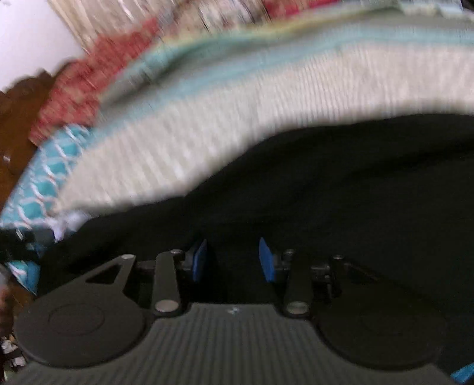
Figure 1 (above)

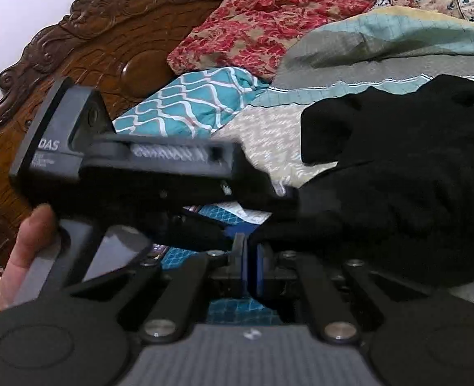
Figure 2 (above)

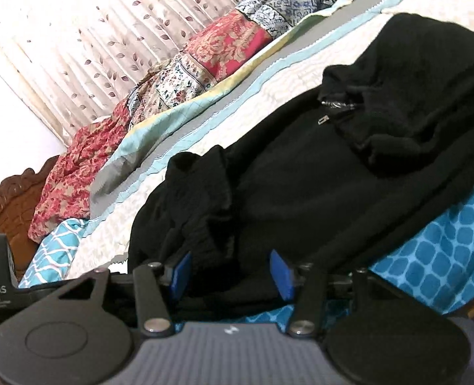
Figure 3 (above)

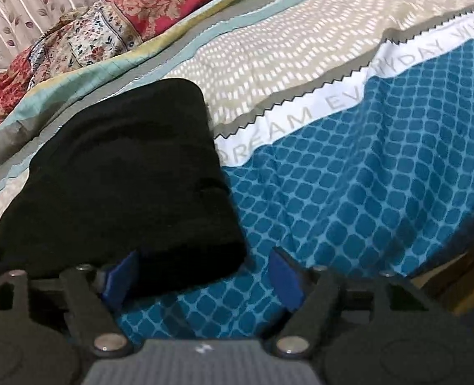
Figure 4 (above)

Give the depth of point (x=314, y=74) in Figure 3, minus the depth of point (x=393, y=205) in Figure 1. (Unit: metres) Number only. 0.206
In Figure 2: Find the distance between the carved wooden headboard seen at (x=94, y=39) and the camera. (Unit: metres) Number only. 0.879
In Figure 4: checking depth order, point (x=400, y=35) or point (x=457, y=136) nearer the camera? point (x=457, y=136)
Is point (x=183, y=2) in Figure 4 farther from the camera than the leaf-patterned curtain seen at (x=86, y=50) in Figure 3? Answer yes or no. No.
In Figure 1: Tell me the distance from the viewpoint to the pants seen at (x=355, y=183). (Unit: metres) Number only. 0.133
